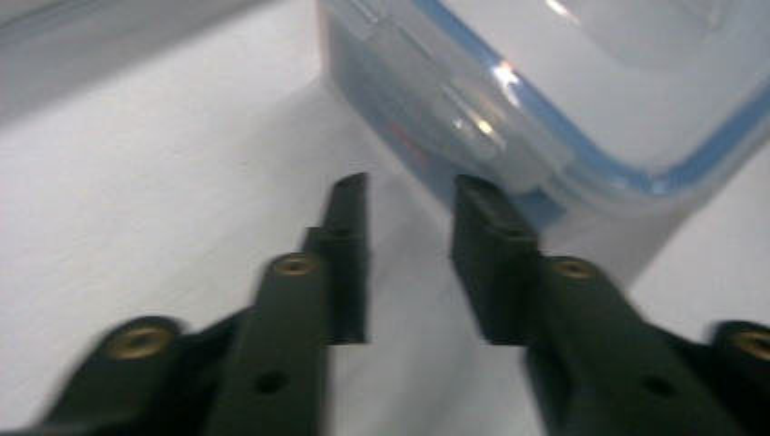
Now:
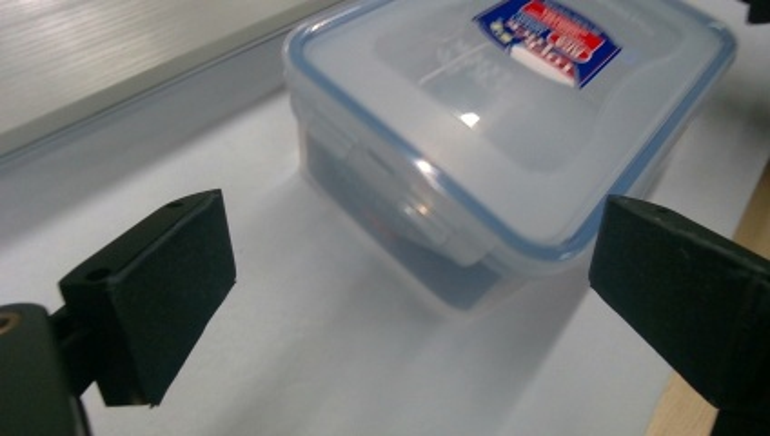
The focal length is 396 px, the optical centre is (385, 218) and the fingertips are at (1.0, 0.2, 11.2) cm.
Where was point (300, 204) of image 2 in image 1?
[318, 115]
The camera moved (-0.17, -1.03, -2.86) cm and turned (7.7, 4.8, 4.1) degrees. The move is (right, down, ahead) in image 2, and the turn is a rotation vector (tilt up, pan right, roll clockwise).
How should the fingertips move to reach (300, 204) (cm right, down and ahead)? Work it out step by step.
In image 1: (318, 115)
Lens distortion: small
With the camera's turn undone = (318, 115) rotated by (-7.7, -4.8, -4.1) degrees = (280, 175)
Shift in y = 175 - 204 = -29 px
Pixels from centre = 175 - 218 = -43 px
Depth = (focal length * move down - pixels from centre * move ahead) / shift = (396 * (-1.03) - (-43) * (-2.86)) / (-29) = (-407.88 - 122.98) / (-29) = -530.86 / (-29) = 18.3 cm
Right of the camera = (x - centre x) * depth / focal length = (300 - 385) * 18.3 / 396 = -3.9 cm
Down from the camera = (y - centre y) * depth / focal length = (204 - 218) * 18.3 / 396 = -0.6 cm
Offset = (right, down, depth) - fingertips = (-3.9, -0.6, 18.3) - (1.0, 0.2, 11.2) = (-4.9, -0.8, 7.1) cm
If I closed now, would that point be between the fingertips? no
